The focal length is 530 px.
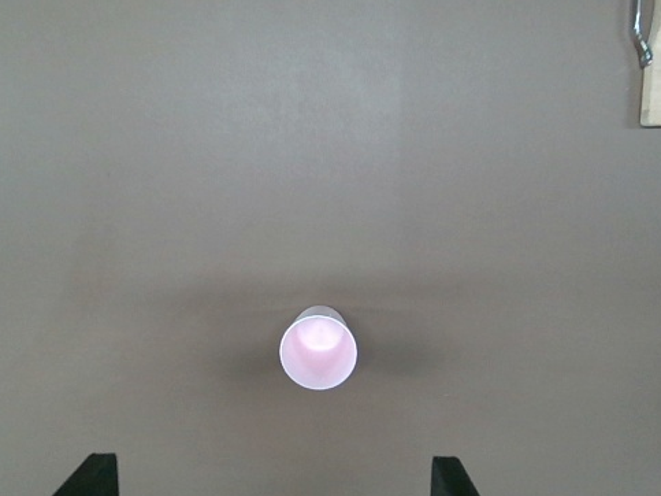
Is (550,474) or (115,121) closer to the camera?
(115,121)

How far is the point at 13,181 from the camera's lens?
22.55 inches

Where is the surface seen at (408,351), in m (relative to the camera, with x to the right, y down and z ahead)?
(0.088, 0.118, 0.604)

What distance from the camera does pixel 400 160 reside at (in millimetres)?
574

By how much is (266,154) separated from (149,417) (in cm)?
33.6

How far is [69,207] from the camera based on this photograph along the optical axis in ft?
1.895

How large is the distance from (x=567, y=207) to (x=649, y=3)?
0.710 feet

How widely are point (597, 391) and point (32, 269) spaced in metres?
0.661

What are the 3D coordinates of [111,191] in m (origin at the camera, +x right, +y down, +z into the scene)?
(-0.241, -0.062, 0.575)

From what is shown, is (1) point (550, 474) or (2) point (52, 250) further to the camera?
(1) point (550, 474)

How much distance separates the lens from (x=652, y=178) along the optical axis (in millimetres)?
579

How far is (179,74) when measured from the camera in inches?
22.03

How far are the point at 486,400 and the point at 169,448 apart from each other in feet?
1.244

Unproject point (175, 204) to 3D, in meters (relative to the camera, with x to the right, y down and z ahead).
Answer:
(-0.170, -0.047, 0.578)

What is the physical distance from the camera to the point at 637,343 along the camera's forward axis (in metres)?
0.604

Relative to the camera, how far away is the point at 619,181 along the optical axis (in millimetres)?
579

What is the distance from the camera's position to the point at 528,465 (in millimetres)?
624

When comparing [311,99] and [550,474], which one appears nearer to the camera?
[311,99]

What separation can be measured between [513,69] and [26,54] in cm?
51.3

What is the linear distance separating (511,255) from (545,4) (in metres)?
0.259

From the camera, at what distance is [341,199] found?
1.901ft
